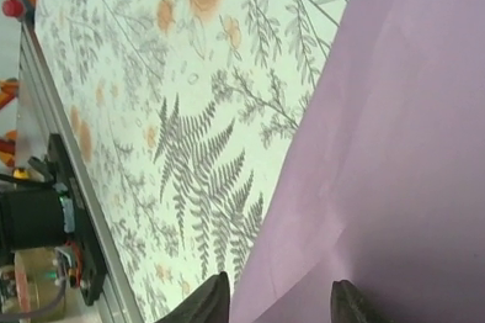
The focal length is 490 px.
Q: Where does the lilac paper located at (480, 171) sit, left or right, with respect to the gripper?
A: right
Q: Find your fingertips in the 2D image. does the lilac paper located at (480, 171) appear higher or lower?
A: higher
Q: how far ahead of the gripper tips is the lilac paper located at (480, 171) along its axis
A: 2.0 cm
